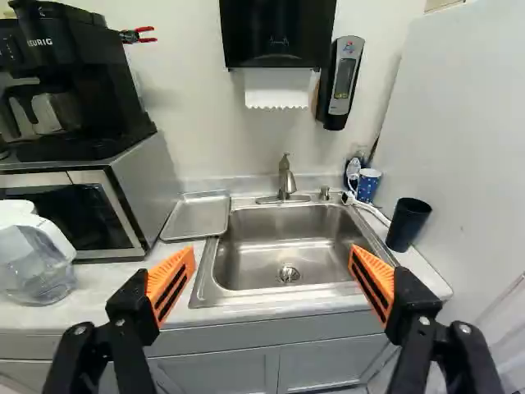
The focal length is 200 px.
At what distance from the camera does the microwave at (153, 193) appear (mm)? around 673 mm
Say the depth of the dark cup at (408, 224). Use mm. around 592 mm
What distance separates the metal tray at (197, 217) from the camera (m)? around 0.810 m
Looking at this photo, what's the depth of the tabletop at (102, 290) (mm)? around 544 mm
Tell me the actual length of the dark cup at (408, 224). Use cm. around 18.2 cm
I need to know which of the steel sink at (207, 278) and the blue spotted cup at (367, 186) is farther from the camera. the blue spotted cup
